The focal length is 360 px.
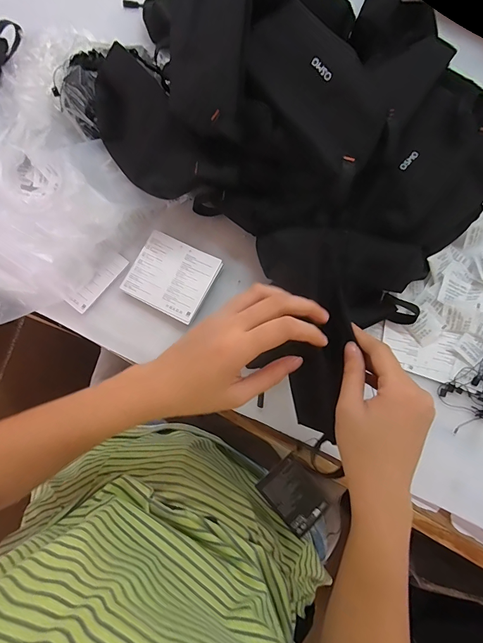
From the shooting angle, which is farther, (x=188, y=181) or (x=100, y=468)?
(x=188, y=181)

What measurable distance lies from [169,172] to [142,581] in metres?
0.383

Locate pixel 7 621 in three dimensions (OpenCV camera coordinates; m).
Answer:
(-0.124, 0.159, 0.182)

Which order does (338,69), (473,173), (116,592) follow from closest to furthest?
(116,592) < (338,69) < (473,173)

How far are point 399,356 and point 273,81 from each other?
13.29 inches

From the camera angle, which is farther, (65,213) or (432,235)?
(432,235)

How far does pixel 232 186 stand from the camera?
0.411 m

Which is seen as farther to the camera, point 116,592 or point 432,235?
point 432,235

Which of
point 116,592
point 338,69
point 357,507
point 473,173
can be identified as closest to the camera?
point 116,592

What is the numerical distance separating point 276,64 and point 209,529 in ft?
1.484

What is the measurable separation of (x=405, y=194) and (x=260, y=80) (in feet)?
0.647

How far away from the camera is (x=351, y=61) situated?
0.361 metres

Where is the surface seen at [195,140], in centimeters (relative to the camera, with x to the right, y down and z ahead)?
(-4.9, -19.1, 38.6)

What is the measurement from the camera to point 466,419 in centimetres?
42.7

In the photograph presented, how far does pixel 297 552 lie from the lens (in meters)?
0.378

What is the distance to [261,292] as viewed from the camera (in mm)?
272

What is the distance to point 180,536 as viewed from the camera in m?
0.298

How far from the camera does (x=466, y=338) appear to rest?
445 mm

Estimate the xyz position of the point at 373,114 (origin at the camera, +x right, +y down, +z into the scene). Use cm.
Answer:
(12.9, -20.3, 35.9)

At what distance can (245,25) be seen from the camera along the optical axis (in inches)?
14.59

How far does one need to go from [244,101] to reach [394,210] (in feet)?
0.656

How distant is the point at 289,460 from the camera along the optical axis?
35.7 cm

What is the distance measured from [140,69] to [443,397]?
0.519m
